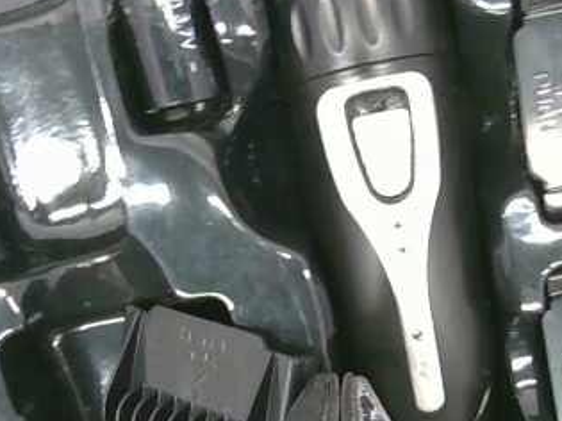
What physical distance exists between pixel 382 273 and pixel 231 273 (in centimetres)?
3.3

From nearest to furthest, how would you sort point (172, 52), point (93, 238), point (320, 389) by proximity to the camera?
point (320, 389)
point (172, 52)
point (93, 238)

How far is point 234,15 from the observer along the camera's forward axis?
0.15m

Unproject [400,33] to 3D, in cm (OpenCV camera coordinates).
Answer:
(2.4, -3.5, 14.5)

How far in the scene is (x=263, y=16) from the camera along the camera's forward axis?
15.0cm

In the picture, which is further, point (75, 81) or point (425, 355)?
point (75, 81)

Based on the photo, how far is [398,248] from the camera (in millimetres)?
149

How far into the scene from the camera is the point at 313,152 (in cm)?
15.4

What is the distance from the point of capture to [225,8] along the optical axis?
15.0 centimetres

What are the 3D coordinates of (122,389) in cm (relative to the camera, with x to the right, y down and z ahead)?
(-3.6, 4.1, 15.9)

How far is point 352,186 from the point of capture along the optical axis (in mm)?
149

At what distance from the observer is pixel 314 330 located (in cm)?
15.0

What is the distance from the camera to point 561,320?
151 mm

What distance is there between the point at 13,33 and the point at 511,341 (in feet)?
0.48

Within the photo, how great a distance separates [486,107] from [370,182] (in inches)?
1.21

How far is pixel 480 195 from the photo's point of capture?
0.504 ft

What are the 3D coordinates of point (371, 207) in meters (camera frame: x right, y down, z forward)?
(0.019, 0.000, 0.149)

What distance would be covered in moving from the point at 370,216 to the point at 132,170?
0.166 ft

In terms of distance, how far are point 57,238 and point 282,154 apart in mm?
62

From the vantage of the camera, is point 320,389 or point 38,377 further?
point 38,377

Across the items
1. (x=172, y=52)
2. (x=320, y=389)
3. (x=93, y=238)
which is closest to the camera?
(x=320, y=389)

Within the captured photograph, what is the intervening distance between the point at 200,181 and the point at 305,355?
43mm

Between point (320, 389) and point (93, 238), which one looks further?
point (93, 238)
